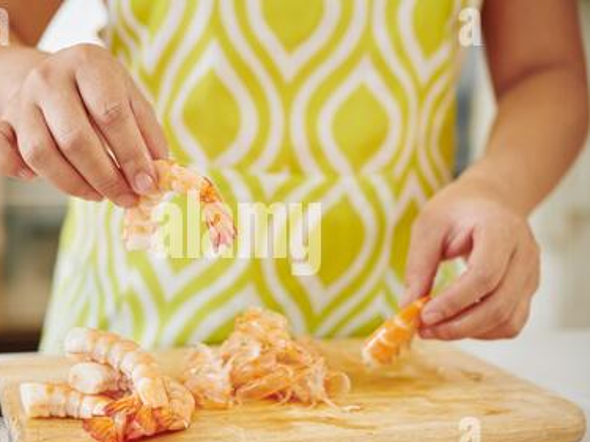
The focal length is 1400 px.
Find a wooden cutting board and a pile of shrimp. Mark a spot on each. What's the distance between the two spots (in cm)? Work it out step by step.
Wooden cutting board: pixel (320, 434), depth ≈ 83.7 cm
Pile of shrimp: pixel (112, 392), depth ≈ 88.2 cm
Offset across the image ≈ 13.0 cm
Depth offset = 88.2 − 83.7 = 4.5 cm
Total distance = √(offset across the image² + depth offset²) = √(13.0² + 4.5²) = 13.8 cm
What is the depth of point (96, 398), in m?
0.85
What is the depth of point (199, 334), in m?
1.05
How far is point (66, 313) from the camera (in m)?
1.12
